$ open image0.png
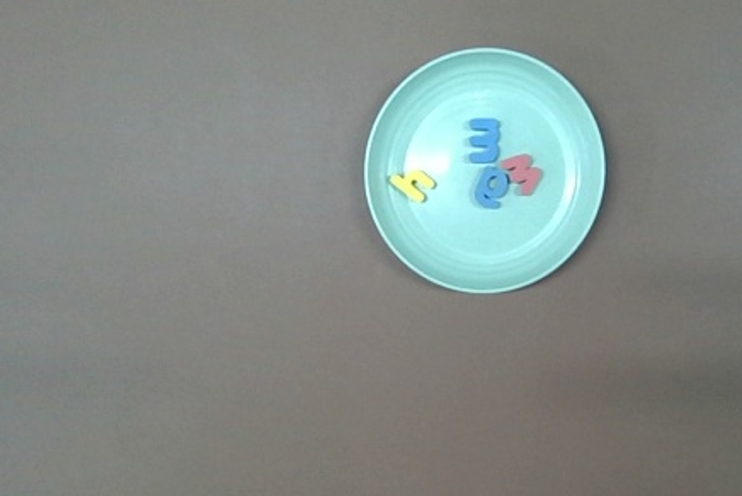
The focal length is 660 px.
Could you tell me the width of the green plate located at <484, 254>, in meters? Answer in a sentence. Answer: From the image, the width of the green plate located at <484, 254> is estimated at 0.199 m.
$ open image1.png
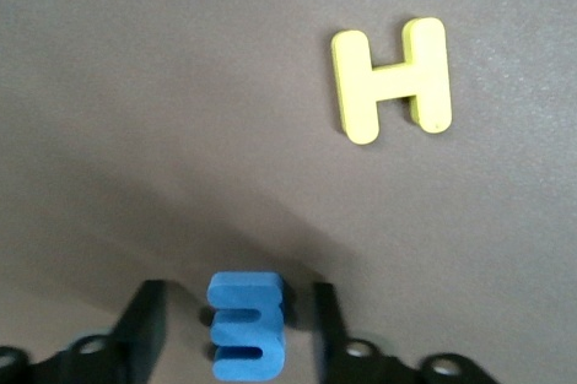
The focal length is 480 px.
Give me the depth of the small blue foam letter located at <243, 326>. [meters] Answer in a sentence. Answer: From the viewpoint of this photo, the small blue foam letter located at <243, 326> is 0.150 m away.
